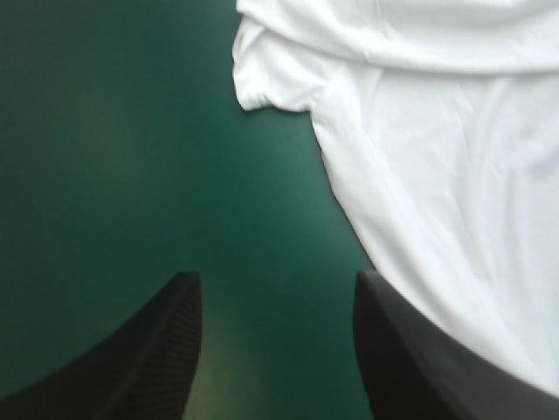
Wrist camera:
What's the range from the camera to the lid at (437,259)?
I'd need a view that shows the lid, and this one doesn't.

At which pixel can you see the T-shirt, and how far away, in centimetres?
(437,139), 34.8 centimetres

